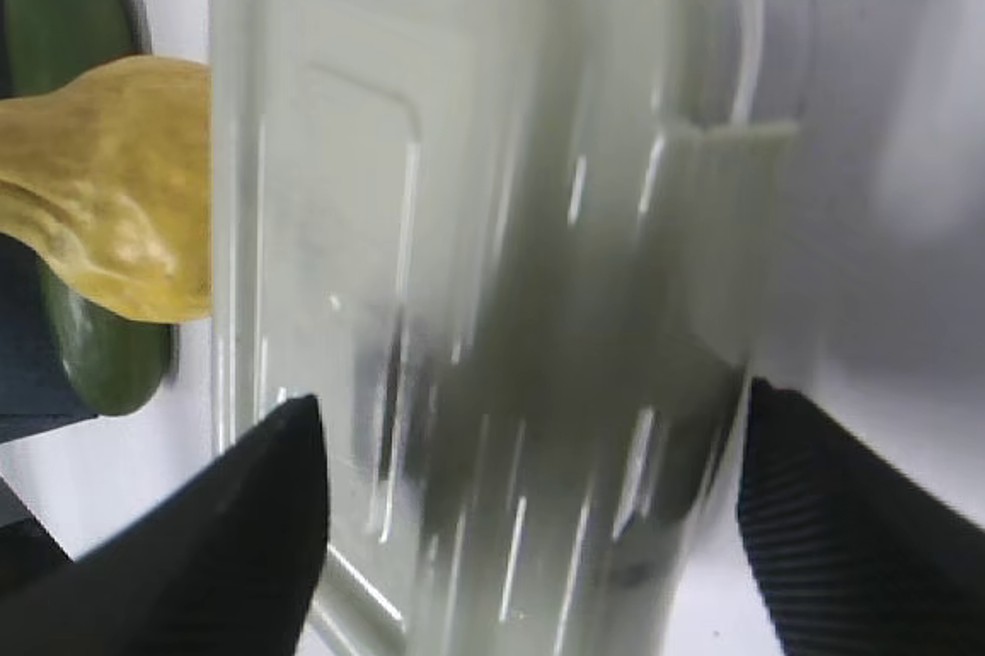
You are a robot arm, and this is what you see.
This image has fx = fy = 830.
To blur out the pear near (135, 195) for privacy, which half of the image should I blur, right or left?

left

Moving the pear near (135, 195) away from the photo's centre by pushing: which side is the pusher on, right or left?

right

